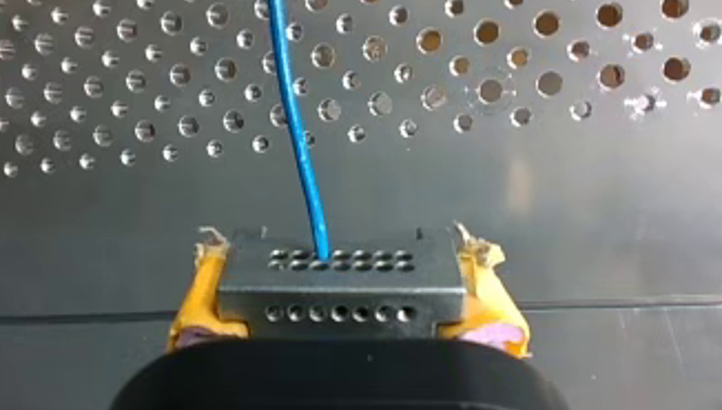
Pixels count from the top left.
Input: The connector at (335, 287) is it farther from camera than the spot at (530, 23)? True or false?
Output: false
